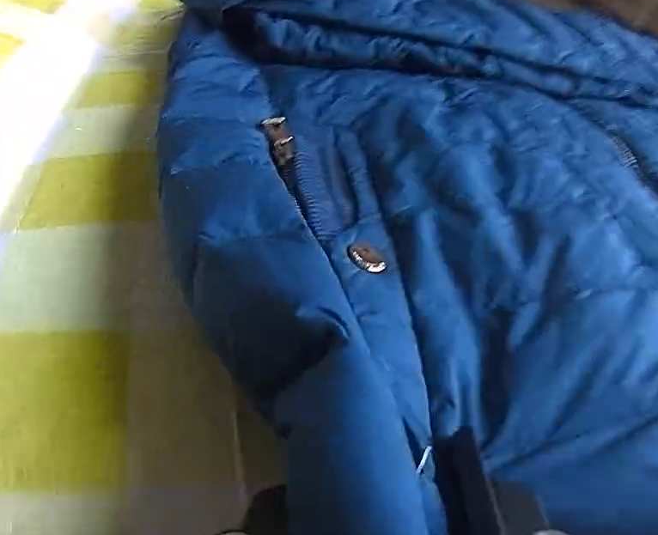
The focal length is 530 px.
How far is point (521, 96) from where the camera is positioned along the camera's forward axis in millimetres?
283

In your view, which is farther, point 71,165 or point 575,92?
point 575,92

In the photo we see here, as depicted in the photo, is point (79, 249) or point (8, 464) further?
point (79, 249)

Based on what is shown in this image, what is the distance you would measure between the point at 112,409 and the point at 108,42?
0.962 feet

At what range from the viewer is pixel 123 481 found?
0.395ft

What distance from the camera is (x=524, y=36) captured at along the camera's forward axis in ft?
1.050

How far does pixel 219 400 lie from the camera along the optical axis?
0.463 feet

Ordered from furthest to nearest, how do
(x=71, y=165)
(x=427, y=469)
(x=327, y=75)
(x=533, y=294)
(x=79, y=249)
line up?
(x=327, y=75) → (x=71, y=165) → (x=79, y=249) → (x=533, y=294) → (x=427, y=469)

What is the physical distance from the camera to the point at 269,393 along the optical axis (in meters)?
0.116

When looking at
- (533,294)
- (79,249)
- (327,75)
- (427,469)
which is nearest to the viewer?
(427,469)

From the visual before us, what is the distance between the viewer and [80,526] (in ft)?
0.361

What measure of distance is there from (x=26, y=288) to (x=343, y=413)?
134 millimetres

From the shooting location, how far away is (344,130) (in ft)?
0.757

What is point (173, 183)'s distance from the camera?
17.8 cm

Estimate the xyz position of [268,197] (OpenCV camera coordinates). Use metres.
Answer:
(-0.019, -0.022, 0.166)

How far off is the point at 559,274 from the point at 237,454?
0.115 metres

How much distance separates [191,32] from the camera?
308 mm

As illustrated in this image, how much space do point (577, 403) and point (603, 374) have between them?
1.4cm

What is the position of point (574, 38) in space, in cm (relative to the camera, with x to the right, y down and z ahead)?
(17.5, -17.5, 33.9)

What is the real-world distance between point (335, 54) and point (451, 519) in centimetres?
26.7

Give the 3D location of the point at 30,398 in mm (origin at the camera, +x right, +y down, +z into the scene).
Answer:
(-89, 36, 136)

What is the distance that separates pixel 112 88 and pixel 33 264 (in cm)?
15.4

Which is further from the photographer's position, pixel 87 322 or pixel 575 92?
pixel 575 92
